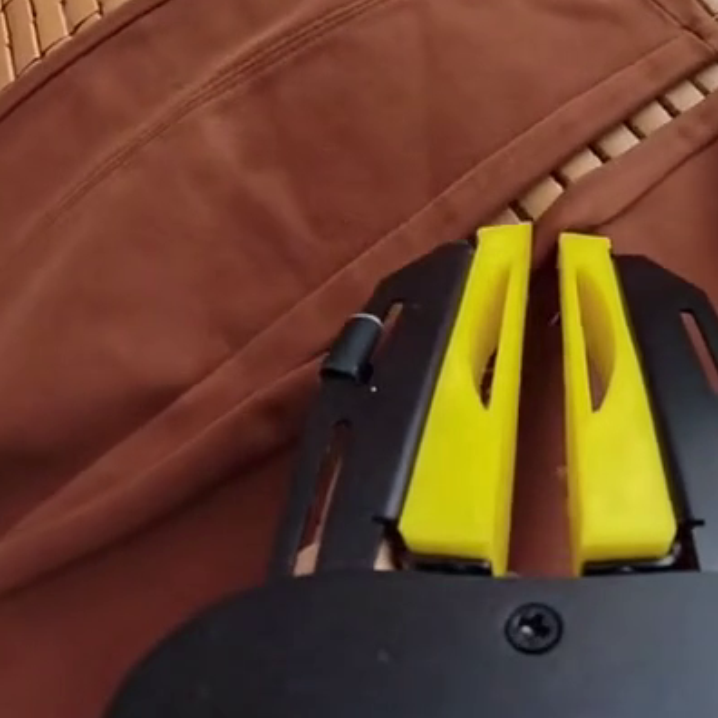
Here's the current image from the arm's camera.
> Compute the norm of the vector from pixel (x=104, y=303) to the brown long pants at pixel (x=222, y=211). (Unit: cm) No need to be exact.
7 centimeters
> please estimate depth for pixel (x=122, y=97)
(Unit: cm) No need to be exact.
25 centimeters
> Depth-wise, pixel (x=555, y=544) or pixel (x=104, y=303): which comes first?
pixel (x=555, y=544)
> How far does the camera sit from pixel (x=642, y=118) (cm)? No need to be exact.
19 centimeters
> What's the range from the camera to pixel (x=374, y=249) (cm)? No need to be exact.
21 centimeters
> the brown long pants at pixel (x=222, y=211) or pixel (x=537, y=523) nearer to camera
pixel (x=537, y=523)
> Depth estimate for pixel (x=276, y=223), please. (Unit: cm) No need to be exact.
22 centimeters
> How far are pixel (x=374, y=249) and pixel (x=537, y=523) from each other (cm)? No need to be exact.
13 centimeters
